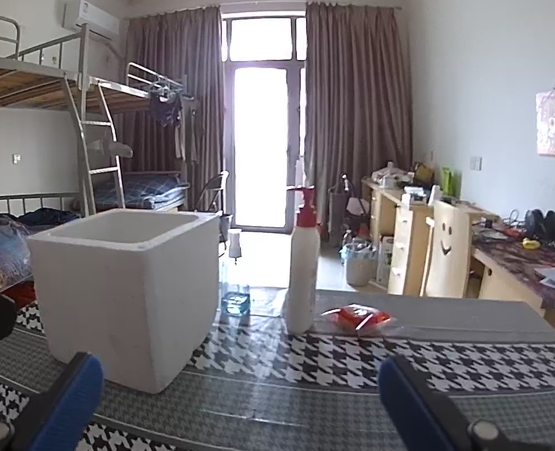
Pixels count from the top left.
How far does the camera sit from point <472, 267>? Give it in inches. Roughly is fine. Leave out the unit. 42
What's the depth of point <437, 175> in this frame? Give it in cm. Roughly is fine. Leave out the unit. 287
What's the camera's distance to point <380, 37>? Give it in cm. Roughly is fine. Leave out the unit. 351
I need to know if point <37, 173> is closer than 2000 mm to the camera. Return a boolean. false
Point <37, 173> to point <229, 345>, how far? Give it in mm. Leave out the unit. 3061
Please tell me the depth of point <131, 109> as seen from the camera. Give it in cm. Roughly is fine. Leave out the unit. 333
